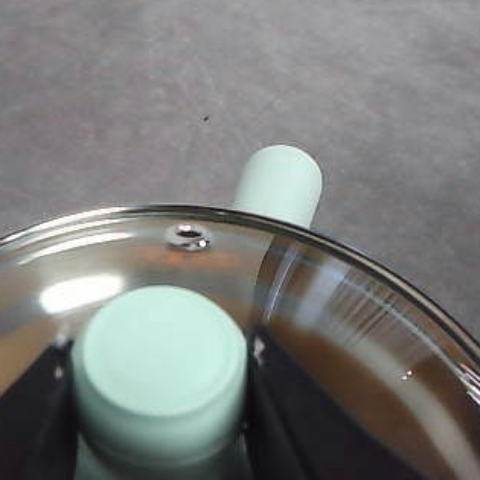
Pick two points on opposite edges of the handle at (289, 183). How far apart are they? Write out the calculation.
Actual size ≈ 3.1 cm
Endpoints: (242, 172), (321, 192)
Apparent size = √((321 - 242)² + (192 - 172)²) = 81 px
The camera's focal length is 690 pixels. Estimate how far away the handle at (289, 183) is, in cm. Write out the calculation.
Distance = focal length × actual size / apparent size = 690 × 3.1 / 81 = 26.4 cm
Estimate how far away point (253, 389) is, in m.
0.101
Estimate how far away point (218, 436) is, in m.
0.105
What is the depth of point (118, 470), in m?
0.107
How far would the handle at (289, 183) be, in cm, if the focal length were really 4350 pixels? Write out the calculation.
Distance = focal length × actual size / apparent size = 4350 × 3.1 / 81 = 166.5 cm
